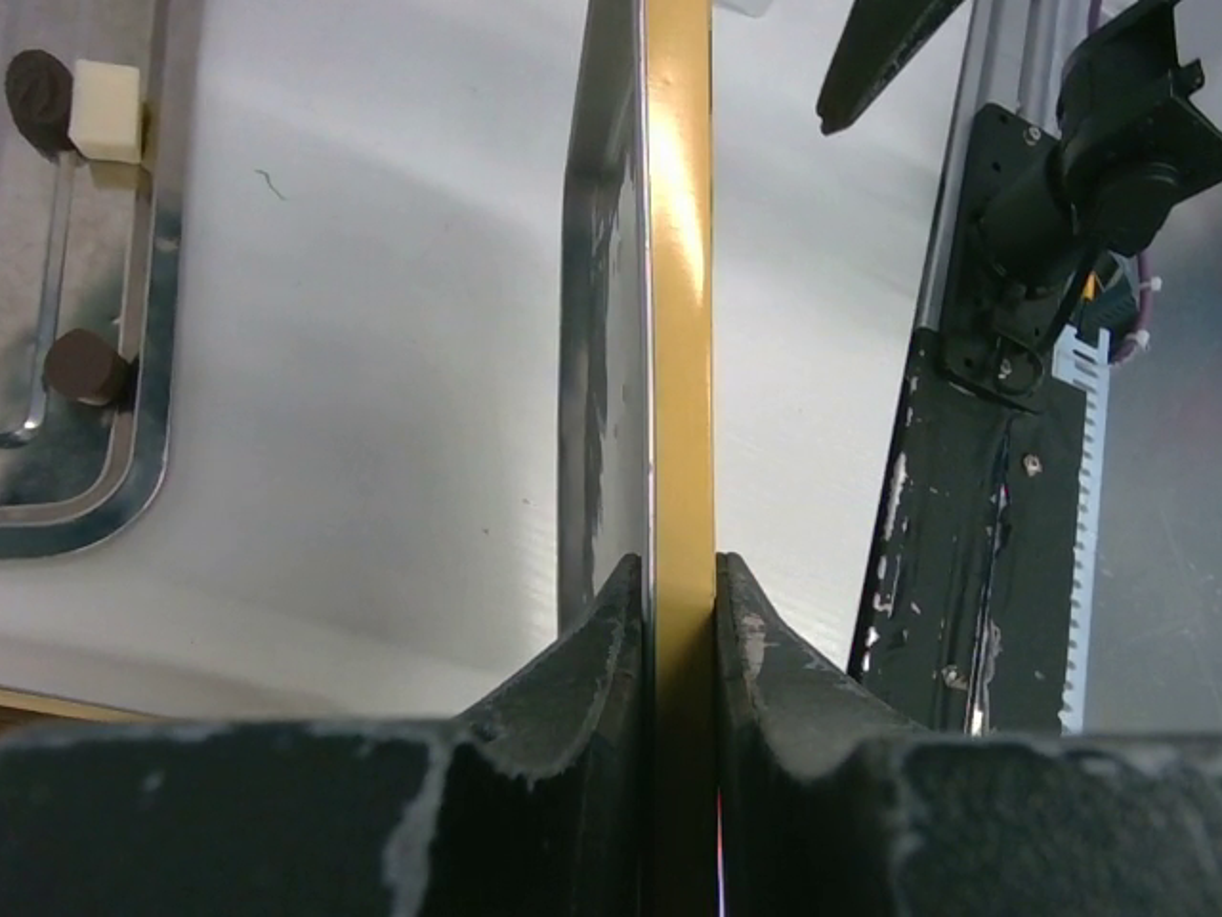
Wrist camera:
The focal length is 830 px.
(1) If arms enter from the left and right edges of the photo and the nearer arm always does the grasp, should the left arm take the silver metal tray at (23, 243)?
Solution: yes
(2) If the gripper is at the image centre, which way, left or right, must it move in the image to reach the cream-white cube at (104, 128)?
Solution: left
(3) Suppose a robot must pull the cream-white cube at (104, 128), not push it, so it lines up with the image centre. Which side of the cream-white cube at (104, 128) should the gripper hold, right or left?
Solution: right
